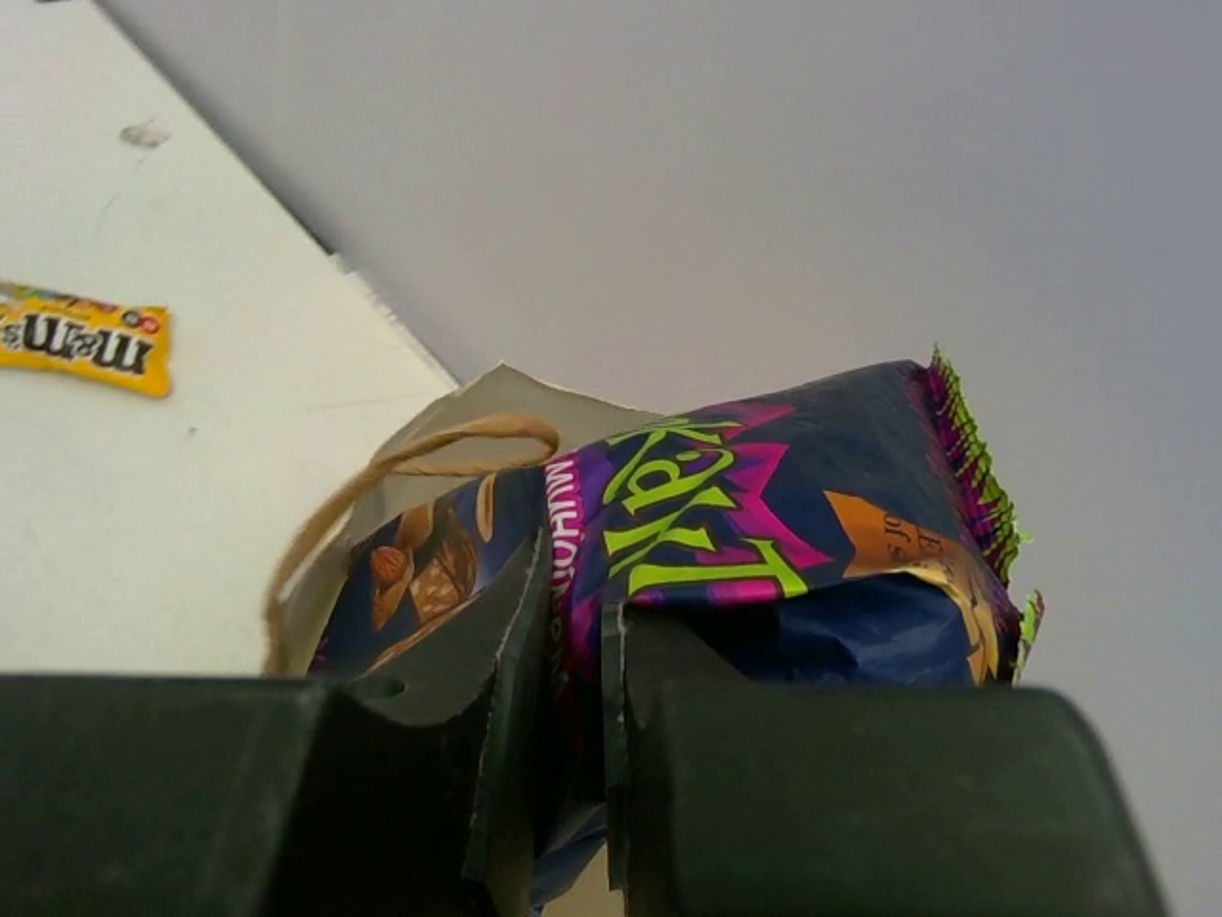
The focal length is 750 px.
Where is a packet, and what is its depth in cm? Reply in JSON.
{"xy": [117, 344], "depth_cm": 47.7}
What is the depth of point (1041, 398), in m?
0.33
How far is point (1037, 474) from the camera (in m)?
0.34
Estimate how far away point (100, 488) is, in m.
0.45
